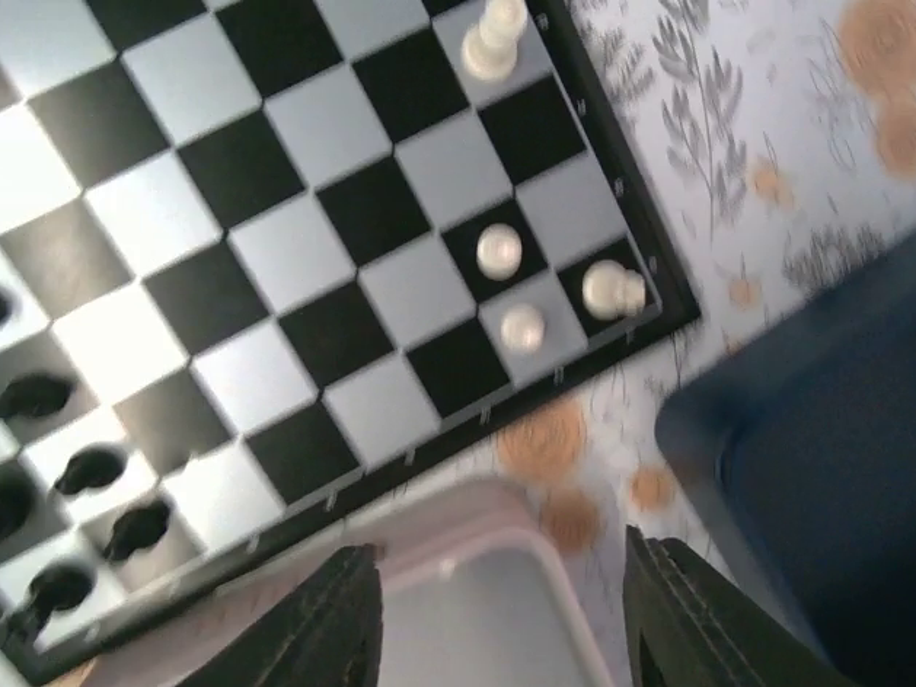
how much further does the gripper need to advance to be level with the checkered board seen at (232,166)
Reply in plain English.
That'd be 0.137 m.

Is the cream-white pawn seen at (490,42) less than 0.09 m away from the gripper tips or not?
nope

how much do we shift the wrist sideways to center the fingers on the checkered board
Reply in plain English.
0.095 m left or so.

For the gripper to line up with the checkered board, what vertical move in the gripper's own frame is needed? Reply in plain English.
About 0.040 m up.

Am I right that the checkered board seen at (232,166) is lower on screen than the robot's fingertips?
Nope.

